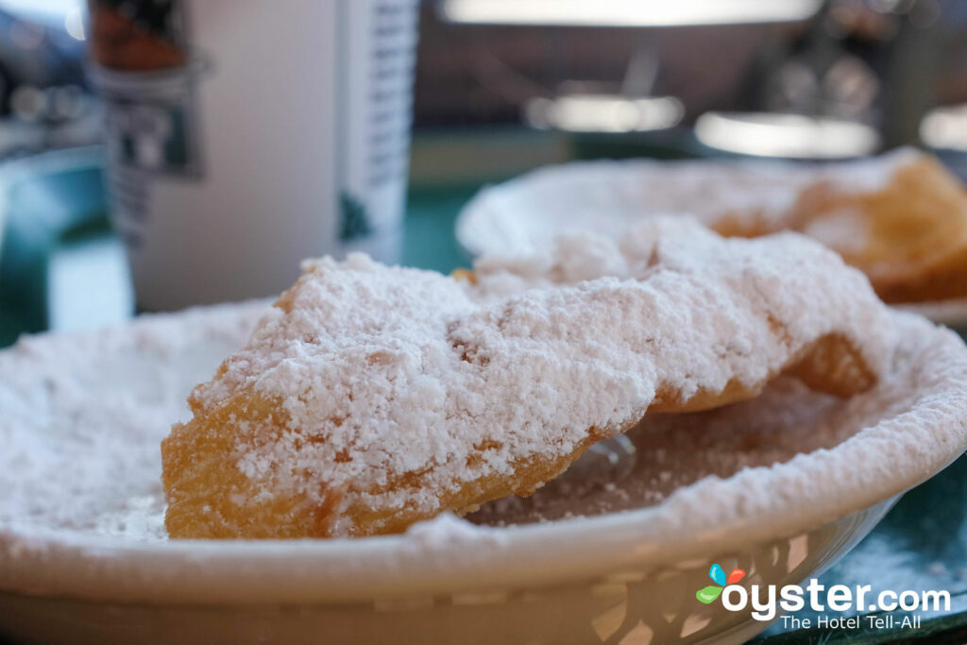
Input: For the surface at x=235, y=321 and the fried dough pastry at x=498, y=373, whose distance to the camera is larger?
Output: the surface at x=235, y=321
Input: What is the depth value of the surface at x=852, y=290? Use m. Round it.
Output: 0.23 m
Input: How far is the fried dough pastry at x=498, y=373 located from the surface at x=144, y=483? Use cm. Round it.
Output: 7 cm
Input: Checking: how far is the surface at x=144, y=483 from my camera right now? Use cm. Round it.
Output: 23 cm
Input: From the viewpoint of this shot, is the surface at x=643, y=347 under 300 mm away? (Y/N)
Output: Y
